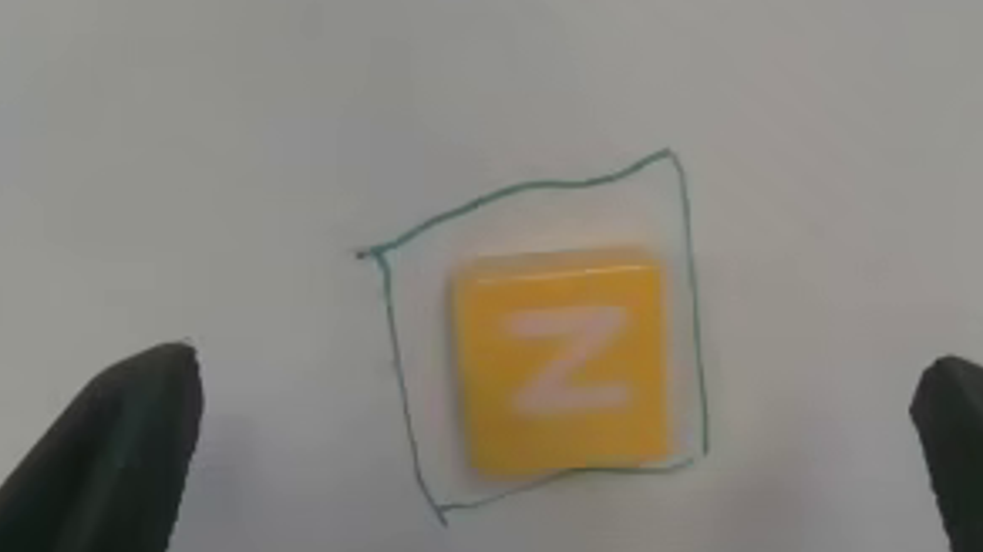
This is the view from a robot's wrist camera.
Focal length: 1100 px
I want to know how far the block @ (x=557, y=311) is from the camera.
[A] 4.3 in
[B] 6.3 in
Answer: B
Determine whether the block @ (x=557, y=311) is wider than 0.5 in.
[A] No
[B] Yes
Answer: B
